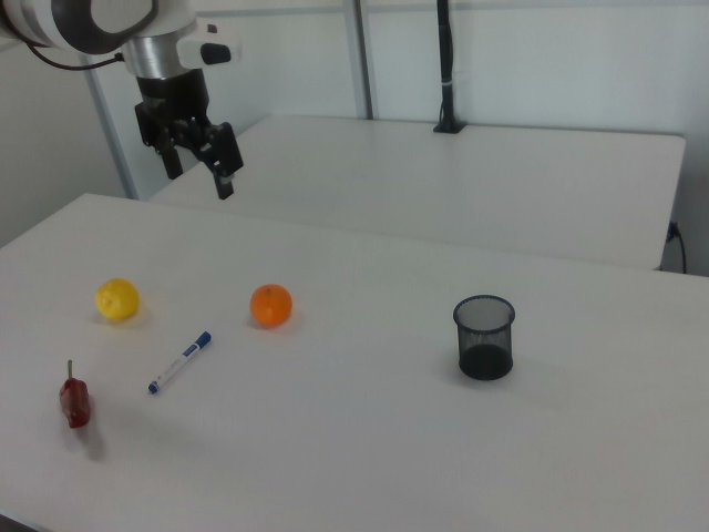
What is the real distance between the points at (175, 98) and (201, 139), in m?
0.060
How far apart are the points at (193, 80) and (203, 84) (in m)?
0.021
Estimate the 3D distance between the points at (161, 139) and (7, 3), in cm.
24.1
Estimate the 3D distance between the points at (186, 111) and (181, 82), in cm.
3.5
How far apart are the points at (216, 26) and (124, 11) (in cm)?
14.1
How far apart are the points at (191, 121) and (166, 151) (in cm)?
9.8
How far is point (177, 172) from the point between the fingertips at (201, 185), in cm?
4.4
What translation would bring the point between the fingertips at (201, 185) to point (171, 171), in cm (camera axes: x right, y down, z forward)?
-4.1, -2.0, 0.8
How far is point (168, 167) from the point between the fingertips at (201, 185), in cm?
4.9
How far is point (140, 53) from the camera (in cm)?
71.8
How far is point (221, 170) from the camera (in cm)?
81.0
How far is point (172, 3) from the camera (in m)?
0.700
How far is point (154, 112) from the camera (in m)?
0.776
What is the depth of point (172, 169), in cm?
88.9
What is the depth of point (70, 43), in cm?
62.6
